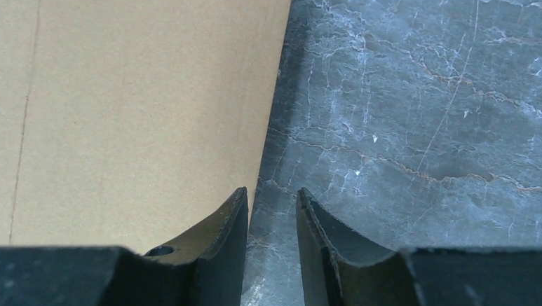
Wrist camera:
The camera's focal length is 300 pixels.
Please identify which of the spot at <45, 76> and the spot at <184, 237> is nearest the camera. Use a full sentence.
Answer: Of the two, the spot at <45, 76> and the spot at <184, 237>, the one nearest the camera is the spot at <184, 237>.
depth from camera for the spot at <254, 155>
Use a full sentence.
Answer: In camera coordinates, the spot at <254, 155> has a depth of 191 mm.
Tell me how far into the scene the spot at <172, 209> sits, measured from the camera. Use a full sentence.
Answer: Looking through the camera, the spot at <172, 209> is about 191 mm away.
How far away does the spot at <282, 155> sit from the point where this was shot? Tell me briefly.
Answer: The depth of the spot at <282, 155> is 193 mm.
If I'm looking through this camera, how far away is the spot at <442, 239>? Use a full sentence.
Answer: Judging by eye, the spot at <442, 239> is 190 mm from the camera.
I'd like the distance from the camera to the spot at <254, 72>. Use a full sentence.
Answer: The z-distance from the camera to the spot at <254, 72> is 187 mm.
